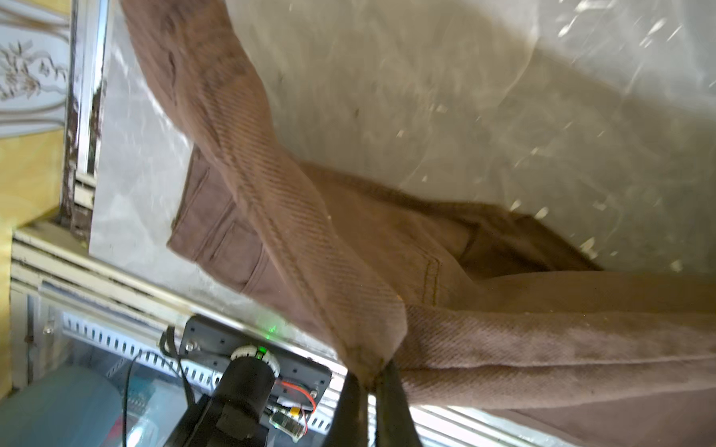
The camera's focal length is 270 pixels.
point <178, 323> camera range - 0.360 m
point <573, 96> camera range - 0.223 m
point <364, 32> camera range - 0.230 m
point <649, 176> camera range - 0.235 m
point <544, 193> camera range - 0.251 m
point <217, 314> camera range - 0.354 m
